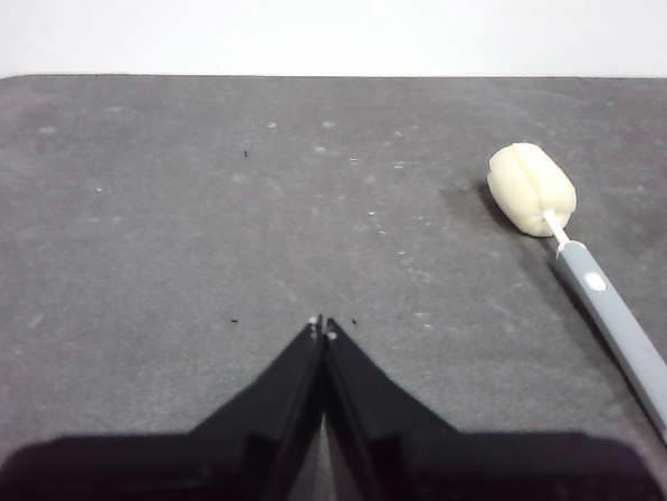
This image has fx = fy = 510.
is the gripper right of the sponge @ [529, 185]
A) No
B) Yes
A)
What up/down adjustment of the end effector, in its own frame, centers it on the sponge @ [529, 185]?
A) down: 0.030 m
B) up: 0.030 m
A)
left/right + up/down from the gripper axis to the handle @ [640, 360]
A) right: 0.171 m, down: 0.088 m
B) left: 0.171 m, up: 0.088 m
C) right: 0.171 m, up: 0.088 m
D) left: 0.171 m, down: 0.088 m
A)
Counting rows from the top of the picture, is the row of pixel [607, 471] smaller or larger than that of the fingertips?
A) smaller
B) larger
B)
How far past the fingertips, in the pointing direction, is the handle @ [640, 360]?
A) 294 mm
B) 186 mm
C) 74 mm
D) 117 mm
D)
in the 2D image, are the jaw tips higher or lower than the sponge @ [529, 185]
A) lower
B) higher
A)
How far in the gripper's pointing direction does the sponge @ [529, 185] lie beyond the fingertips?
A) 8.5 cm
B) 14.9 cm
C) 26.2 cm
C)
